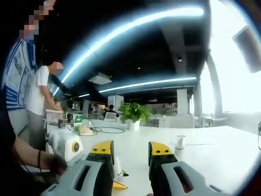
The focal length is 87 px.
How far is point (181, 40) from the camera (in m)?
1.581
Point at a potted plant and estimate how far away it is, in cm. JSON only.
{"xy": [132, 112], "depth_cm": 89.9}
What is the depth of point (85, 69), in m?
2.944
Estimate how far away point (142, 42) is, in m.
1.908
